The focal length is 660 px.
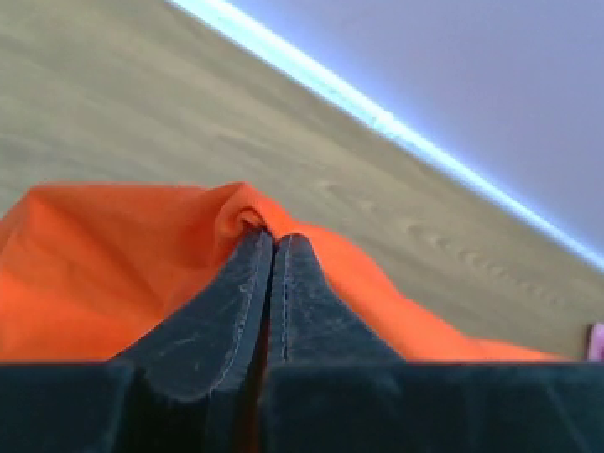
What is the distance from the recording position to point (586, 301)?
27.87 inches

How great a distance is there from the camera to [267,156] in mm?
451

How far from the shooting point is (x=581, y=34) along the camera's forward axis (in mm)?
408

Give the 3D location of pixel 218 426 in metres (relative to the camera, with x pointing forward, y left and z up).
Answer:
(0.054, 0.007, -0.016)

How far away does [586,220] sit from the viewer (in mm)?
667

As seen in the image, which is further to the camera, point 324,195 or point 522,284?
point 522,284

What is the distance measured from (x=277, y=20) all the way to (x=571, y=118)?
9.37 inches

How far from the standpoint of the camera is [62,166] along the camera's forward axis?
1.176ft

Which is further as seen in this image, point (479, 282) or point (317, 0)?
point (479, 282)

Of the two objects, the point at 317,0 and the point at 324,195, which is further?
the point at 324,195

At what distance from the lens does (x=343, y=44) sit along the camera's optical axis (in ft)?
1.52

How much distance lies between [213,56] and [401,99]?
0.542 feet

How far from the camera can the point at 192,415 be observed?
45 millimetres

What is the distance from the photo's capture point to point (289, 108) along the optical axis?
469 millimetres

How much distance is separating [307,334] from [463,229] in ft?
1.70

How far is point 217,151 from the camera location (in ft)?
1.40

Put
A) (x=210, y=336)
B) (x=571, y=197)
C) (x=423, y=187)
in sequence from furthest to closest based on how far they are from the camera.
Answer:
(x=571, y=197), (x=423, y=187), (x=210, y=336)

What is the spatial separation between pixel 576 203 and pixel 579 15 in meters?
0.28

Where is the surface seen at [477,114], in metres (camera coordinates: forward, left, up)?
(0.520, -0.140, 0.090)

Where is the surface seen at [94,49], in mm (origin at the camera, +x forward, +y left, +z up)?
(378, 122, 104)

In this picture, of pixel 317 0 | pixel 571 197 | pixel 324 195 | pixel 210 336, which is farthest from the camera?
pixel 571 197

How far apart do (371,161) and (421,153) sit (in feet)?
0.21

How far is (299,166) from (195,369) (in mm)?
399
